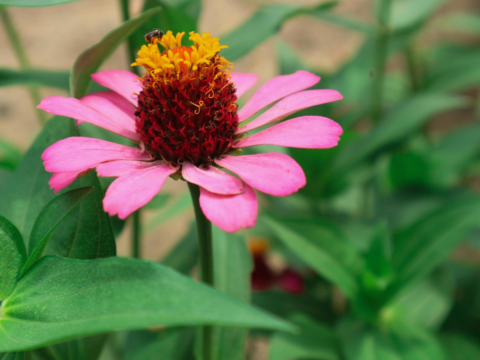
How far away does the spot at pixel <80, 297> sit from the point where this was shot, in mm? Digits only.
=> 124
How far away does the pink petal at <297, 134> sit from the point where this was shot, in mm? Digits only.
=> 139
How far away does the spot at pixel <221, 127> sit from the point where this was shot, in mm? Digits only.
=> 152
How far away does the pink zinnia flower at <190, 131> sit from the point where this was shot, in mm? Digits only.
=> 151
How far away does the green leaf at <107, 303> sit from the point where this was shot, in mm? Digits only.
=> 119
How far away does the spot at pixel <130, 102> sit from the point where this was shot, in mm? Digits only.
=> 163
